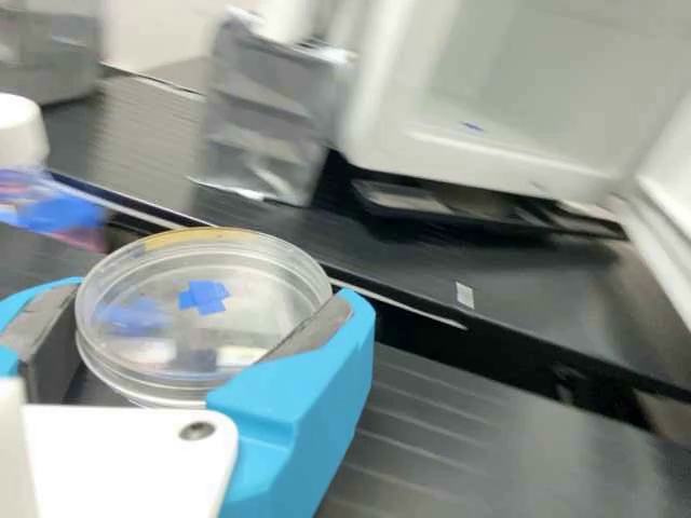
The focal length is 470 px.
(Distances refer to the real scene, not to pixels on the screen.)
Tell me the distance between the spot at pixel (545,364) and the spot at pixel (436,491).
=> Roughly 193mm.
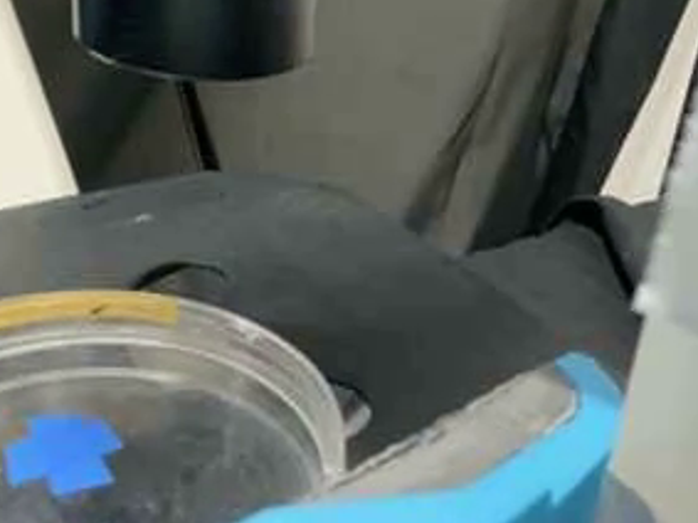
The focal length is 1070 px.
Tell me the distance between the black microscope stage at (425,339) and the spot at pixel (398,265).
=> Roughly 37mm.
